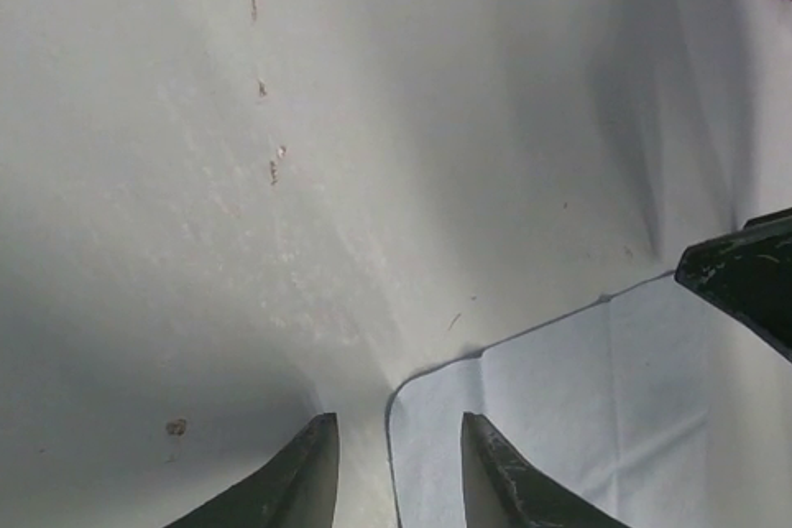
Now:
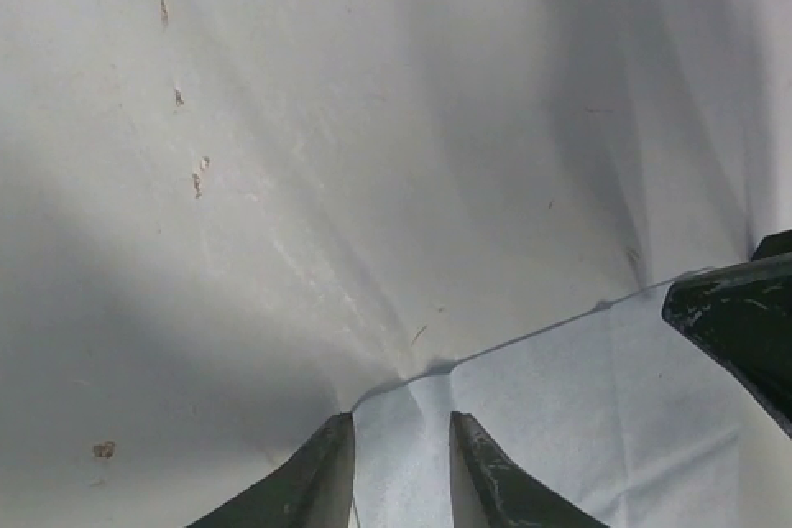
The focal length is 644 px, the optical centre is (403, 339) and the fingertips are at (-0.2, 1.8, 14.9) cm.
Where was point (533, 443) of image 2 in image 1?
[544, 426]
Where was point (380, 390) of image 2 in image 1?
[421, 372]
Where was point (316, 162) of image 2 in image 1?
[381, 152]
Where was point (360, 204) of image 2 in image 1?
[413, 196]
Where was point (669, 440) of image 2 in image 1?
[653, 423]
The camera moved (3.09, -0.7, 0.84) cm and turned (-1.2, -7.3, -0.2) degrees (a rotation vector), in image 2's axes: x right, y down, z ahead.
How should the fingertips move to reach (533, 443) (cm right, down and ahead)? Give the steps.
Match in image 1: (544, 426)
Lens distortion: small
Without the rotation = (544, 426) rotated by (1.2, 7.3, 0.2) degrees = (632, 416)
Shift in x = 632 − 533 = 99 px
Pixels from centre = 632 − 403 = 229 px
Depth = (focal length × move right − pixels from centre × move ahead) / shift = (644 × 3.09 − 229 × 0.84) / 99 = (1989.96 − 192.36) / 99 = 1797.6 / 99 = 18.2 cm
Right of the camera = (x − centre x) × depth / focal length = (533 − 403) × 18.2 / 644 = 3.7 cm
Down from the camera = (y − centre y) × depth / focal length = (443 − 339) × 18.2 / 644 = 2.9 cm
Offset = (right, down, depth) − fingertips = (3.7, 2.9, 18.2) − (-0.2, 1.8, 14.9) = (3.9, 1.1, 3.3) cm
Would the fingertips close on that exact spot? no
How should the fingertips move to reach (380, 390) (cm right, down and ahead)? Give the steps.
Match in image 1: (421, 372)
Lens distortion: small
Without the rotation = (421, 372) rotated by (1.2, 7.3, 0.2) degrees = (504, 359)
Shift in x = 504 − 380 = 124 px
Pixels from centre = 504 − 403 = 101 px
Depth = (focal length × move right − pixels from centre × move ahead) / shift = (644 × 3.09 − 101 × 0.84) / 124 = (1989.96 − 84.84) / 124 = 1905.12 / 124 = 15.4 cm
Right of the camera = (x − centre x) × depth / focal length = (380 − 403) × 15.4 / 644 = -0.5 cm
Down from the camera = (y − centre y) × depth / focal length = (390 − 339) × 15.4 / 644 = 1.2 cm
Offset = (right, down, depth) − fingertips = (-0.5, 1.2, 15.4) − (-0.2, 1.8, 14.9) = (-0.3, -0.6, 0.5) cm
Would the fingertips close on that exact spot? maybe
